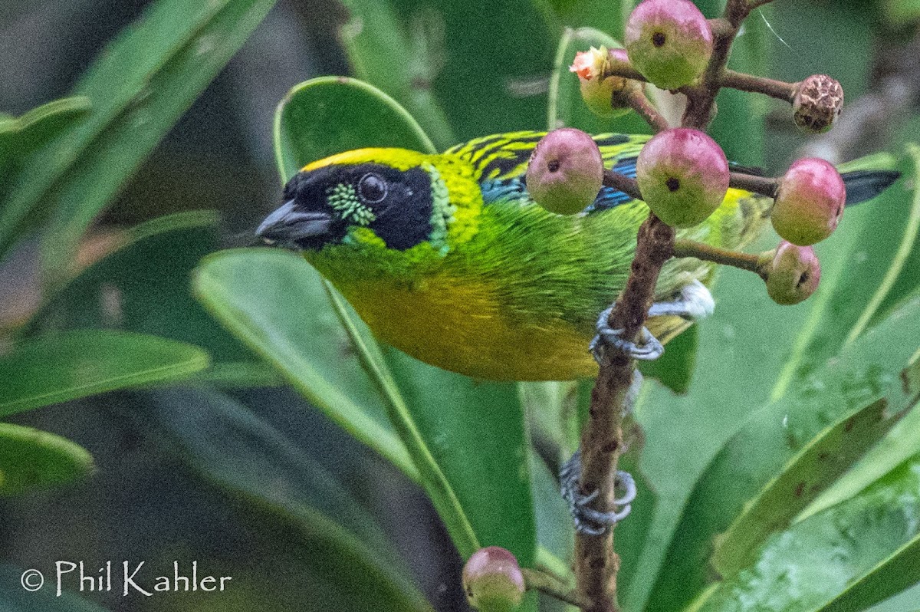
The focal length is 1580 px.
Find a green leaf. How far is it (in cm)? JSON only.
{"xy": [403, 417], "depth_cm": 27.4}
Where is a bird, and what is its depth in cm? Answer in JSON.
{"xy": [495, 250], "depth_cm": 30.3}
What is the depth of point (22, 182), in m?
0.294
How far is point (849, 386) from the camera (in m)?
0.282
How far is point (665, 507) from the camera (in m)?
0.311
